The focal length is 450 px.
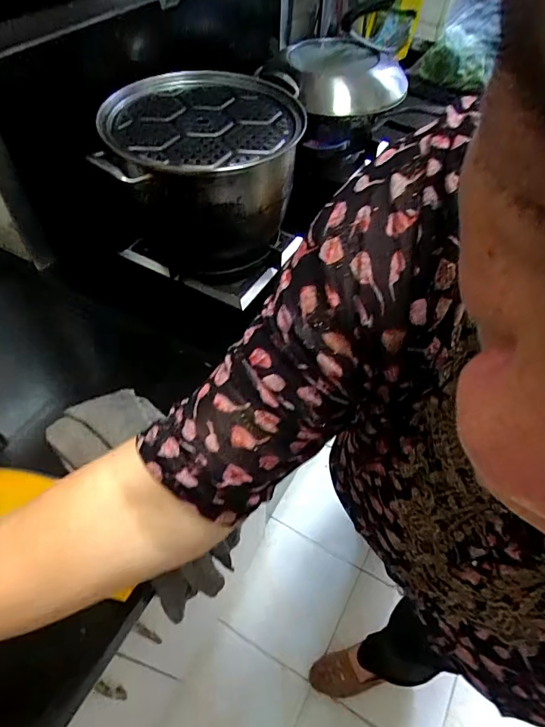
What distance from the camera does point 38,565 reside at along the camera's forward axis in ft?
0.875

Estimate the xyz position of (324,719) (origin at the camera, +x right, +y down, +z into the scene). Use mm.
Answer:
(116, 797, 1012)

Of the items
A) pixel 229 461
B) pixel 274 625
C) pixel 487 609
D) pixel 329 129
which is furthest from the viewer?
pixel 274 625

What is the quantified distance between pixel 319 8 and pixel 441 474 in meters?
1.187

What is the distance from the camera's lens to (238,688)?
40.44 inches

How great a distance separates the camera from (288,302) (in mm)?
246

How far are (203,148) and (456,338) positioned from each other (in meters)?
0.517

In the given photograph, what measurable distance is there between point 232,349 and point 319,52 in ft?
3.286

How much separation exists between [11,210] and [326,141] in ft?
1.920

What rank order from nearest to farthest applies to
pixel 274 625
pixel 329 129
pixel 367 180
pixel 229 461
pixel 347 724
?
pixel 367 180 < pixel 229 461 < pixel 329 129 < pixel 347 724 < pixel 274 625

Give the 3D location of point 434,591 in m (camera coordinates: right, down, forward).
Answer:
(0.121, 0.171, 0.339)

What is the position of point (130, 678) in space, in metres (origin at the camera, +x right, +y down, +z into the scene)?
(-0.308, 0.684, 0.982)

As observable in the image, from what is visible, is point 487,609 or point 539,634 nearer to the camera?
point 539,634

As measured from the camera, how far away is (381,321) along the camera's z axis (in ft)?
0.731

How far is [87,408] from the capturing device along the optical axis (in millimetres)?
588

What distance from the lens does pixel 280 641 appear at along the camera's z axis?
53.05 inches

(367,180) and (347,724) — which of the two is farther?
(347,724)

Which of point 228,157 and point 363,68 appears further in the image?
point 363,68

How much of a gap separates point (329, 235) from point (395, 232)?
3.4 centimetres

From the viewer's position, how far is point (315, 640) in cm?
137.1

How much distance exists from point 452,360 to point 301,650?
1413 mm

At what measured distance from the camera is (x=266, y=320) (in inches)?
10.05

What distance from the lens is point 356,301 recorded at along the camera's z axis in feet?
0.732
